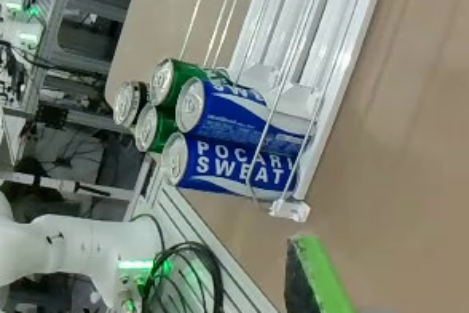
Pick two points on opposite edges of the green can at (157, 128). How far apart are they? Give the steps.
True size ≈ 4.5 cm
Edge pixels: (157, 109), (157, 152)
Size in the image = 152 - 109 = 43 px
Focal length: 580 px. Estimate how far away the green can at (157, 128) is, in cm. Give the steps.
Distance from the camera = focal length · true size / size in the image = 580 · 4.5 / 43 = 60.7 cm
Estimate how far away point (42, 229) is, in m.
1.038
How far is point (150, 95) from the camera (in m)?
0.615
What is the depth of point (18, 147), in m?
2.953
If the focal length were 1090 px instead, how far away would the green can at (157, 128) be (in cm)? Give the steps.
Distance from the camera = focal length · true size / size in the image = 1090 · 4.5 / 43 = 114.1 cm
